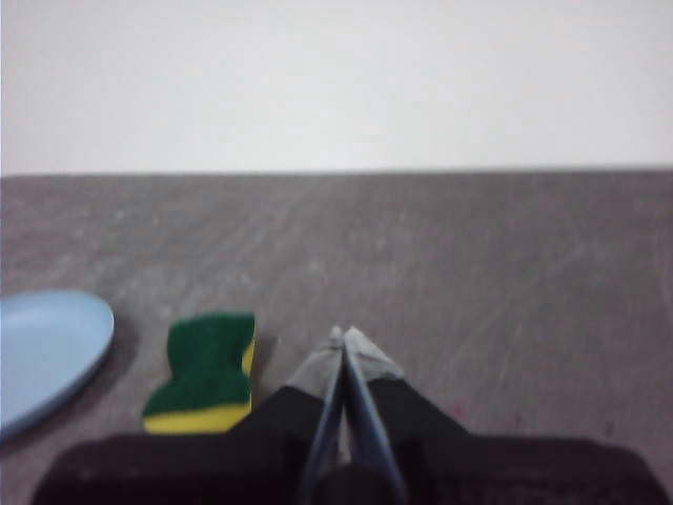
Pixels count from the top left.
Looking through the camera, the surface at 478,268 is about 0.480 m away.
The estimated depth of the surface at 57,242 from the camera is 0.632 m.
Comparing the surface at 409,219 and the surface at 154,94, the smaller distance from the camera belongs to the surface at 409,219.
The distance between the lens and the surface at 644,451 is 0.277 m.
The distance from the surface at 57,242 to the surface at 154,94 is 0.327 m.
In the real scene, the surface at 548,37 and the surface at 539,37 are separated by 0.011 m, point to point.
